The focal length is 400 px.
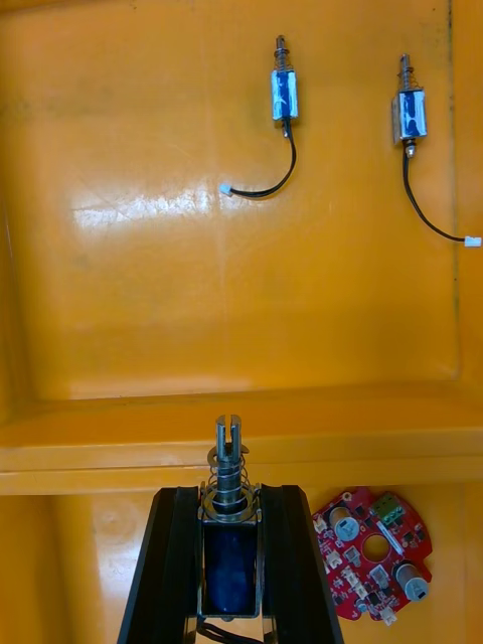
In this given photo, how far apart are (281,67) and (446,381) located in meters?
0.226

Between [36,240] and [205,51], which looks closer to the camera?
[205,51]

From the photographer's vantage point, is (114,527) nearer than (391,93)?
No

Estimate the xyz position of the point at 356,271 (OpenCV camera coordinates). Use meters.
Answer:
(0.082, -0.027, 0.259)

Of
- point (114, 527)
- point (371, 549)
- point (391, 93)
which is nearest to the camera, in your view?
point (391, 93)

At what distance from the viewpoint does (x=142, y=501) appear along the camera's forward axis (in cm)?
29.4

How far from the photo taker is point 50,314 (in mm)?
282

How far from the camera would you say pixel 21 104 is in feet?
0.871

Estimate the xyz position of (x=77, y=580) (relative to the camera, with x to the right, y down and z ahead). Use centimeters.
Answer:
(-12.1, 21.1, 30.8)

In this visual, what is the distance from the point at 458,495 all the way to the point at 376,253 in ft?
0.585

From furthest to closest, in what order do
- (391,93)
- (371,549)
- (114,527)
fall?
1. (114,527)
2. (371,549)
3. (391,93)

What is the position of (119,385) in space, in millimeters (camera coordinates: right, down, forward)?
(-81, 53, 285)

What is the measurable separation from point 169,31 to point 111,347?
21.3 centimetres

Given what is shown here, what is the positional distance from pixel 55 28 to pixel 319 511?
372 millimetres

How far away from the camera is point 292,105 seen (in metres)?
0.237

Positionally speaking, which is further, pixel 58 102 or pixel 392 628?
pixel 392 628

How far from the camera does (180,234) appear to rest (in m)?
0.267

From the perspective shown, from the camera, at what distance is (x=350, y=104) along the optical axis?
0.247 meters

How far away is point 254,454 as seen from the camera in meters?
0.215

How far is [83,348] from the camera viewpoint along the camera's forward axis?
0.930 feet

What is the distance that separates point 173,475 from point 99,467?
43 mm

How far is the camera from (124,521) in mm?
297

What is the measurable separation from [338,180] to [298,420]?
0.152m
